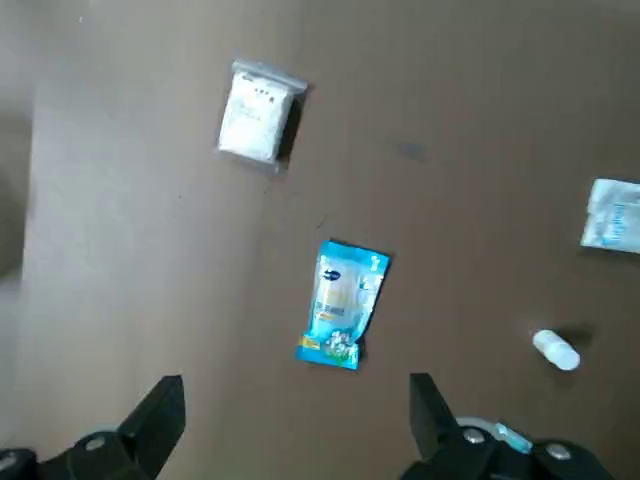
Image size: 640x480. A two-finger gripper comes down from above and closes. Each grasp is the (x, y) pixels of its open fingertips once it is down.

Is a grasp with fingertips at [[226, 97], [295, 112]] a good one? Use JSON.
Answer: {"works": true}

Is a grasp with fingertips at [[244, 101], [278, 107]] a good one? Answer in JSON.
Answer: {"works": false, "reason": "too_narrow"}

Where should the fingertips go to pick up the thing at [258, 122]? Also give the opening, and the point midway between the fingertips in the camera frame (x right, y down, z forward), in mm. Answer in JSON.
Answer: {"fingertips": [[223, 105], [292, 125]], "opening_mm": 90, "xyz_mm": [-79, -158, 484]}

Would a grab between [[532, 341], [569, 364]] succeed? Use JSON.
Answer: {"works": true}

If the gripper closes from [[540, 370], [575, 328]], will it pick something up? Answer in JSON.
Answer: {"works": true}

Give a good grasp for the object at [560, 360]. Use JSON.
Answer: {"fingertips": [[540, 361], [569, 335]]}

